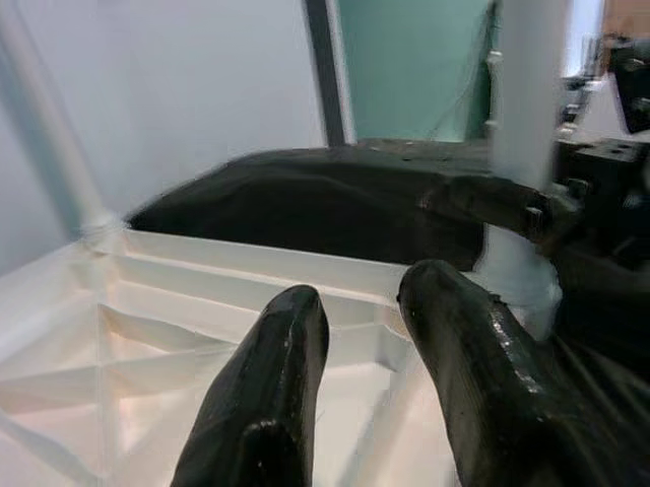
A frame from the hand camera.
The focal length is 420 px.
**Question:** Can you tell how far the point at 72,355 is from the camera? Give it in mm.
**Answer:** Looks like 308 mm.

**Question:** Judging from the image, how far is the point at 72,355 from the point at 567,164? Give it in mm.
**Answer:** It's about 358 mm.

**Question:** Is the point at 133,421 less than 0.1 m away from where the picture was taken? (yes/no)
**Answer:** No

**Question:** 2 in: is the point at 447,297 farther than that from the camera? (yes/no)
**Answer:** Yes

